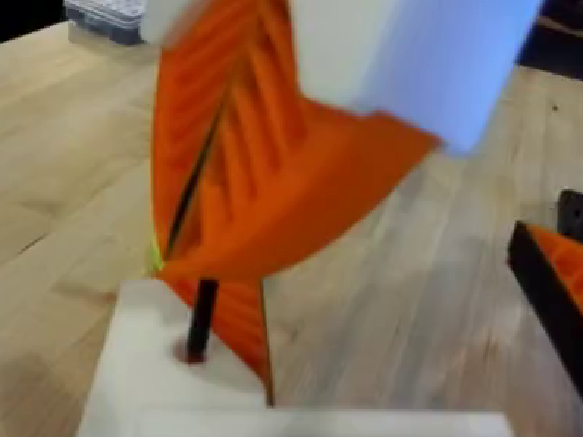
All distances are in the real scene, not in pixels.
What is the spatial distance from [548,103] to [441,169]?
0.303 meters

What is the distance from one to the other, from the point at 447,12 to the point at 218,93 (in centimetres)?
6.6

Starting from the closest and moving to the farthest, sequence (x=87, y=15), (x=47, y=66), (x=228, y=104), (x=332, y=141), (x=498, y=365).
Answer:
1. (x=332, y=141)
2. (x=228, y=104)
3. (x=498, y=365)
4. (x=47, y=66)
5. (x=87, y=15)

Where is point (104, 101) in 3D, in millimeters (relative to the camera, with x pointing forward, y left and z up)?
(598, 212, 133)

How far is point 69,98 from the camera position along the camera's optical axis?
593 millimetres

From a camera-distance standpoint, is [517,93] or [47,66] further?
[517,93]

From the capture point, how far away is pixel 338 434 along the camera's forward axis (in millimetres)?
88

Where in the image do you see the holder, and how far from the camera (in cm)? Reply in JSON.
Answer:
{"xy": [182, 393], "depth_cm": 10.3}

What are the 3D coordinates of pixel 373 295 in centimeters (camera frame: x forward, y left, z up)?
(41.3, -6.3, -5.9)

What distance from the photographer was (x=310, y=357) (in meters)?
0.357

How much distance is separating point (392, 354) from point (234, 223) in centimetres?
28.2

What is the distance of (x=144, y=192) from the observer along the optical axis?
18.63 inches

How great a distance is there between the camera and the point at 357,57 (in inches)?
3.47

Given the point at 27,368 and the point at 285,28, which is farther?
the point at 27,368

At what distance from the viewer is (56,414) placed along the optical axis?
0.971ft

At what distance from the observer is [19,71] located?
2.063ft

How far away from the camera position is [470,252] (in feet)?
1.562

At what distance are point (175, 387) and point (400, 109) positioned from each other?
0.221 feet
